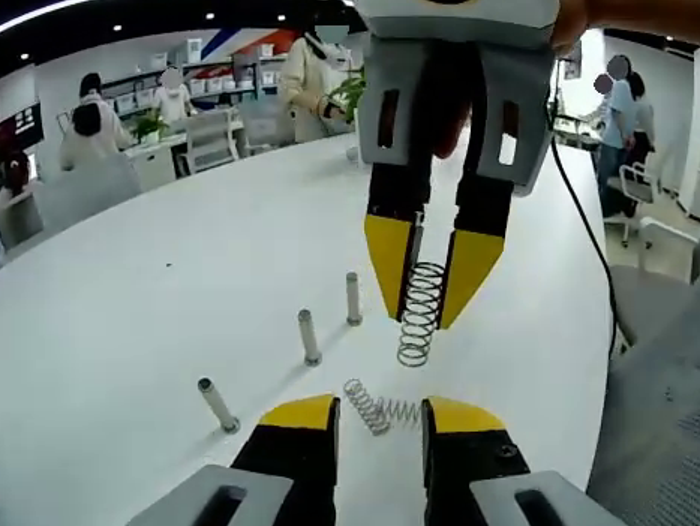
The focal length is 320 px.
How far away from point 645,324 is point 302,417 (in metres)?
0.974

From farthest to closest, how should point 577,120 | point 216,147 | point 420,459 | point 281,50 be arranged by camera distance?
point 281,50
point 216,147
point 577,120
point 420,459

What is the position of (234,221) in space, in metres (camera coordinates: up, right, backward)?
(0.082, -0.232, -0.602)

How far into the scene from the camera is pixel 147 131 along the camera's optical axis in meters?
2.739

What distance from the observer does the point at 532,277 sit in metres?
0.379

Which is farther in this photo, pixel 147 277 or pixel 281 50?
pixel 281 50

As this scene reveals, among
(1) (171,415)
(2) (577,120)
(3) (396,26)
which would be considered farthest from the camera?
(2) (577,120)

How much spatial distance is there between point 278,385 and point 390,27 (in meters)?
0.275

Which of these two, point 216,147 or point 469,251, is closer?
point 469,251

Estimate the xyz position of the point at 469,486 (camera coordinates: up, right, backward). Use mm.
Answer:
(-50, 25, -54)

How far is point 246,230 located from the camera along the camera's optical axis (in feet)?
1.846

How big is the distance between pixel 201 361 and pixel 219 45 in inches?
244.58

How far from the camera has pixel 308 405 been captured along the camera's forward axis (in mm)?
98

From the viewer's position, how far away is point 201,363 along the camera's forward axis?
28.9cm

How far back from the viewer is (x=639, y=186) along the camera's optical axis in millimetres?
1792

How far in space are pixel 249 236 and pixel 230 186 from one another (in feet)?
1.213

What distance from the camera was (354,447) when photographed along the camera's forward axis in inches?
8.30

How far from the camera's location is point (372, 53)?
11.7cm

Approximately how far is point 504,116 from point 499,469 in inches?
4.84

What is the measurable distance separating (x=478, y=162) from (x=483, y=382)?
0.212m

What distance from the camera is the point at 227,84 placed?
15.560 ft

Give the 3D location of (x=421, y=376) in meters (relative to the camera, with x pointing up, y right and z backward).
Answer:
(-0.102, 0.062, -0.265)

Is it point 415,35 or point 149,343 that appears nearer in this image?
point 415,35
